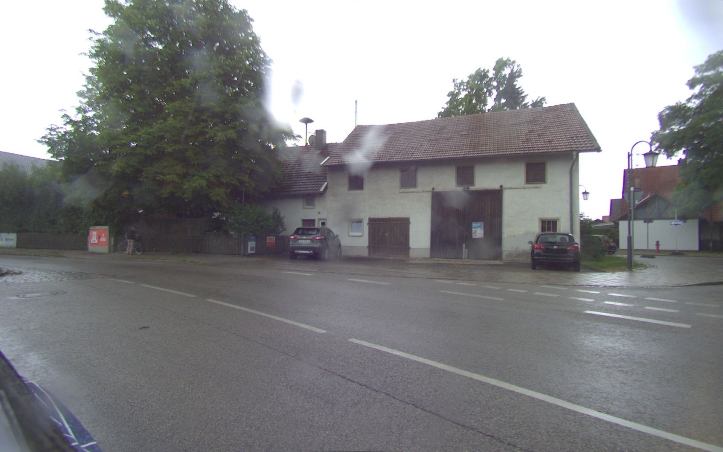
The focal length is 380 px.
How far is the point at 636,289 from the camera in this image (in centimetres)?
926

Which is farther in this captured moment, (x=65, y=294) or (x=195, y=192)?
(x=195, y=192)

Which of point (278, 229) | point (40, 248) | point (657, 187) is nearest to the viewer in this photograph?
point (278, 229)

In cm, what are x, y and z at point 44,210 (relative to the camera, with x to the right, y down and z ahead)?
(-2076, -93, 2506)

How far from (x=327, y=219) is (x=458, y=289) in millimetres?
14279

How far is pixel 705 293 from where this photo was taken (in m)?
8.54

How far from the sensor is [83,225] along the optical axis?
23728 millimetres

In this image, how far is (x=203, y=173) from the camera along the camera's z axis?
58.7 ft

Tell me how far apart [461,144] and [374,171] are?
16.4ft

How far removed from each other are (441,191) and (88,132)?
1929 cm

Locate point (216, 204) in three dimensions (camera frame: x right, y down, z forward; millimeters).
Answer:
(-6997, -1004, 18899)

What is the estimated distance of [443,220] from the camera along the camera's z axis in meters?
20.1

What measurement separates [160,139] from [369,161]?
10684mm

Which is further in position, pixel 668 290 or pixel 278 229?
pixel 278 229

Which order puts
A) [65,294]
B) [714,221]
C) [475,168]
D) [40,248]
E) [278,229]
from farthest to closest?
[714,221]
[40,248]
[278,229]
[475,168]
[65,294]

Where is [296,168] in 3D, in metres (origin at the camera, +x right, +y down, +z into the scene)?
(-4.08, -3.76, 25.97)

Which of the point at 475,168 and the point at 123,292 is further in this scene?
the point at 475,168

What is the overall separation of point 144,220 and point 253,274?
17.7 m

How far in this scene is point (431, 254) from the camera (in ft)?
66.4

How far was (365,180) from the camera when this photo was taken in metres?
21.8

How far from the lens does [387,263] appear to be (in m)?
17.4

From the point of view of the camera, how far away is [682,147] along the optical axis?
3217 centimetres

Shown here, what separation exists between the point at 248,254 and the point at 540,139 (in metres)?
15.9
